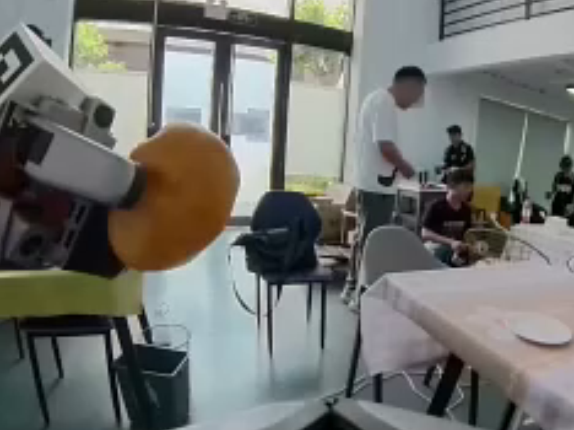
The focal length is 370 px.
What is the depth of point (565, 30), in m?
3.304
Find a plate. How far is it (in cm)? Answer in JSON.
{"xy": [540, 332], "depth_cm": 73.8}
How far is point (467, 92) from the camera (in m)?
5.450
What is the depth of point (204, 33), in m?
3.958
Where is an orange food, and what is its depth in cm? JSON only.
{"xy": [175, 192], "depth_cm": 18.3}
